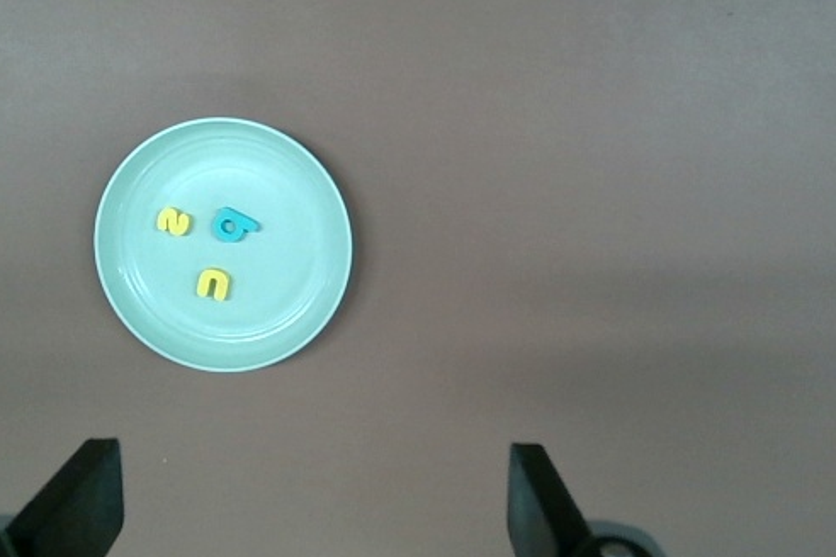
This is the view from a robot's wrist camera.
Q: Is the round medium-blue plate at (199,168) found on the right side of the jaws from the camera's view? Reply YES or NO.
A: NO
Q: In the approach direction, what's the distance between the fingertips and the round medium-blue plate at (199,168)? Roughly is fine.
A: Approx. 36 centimeters
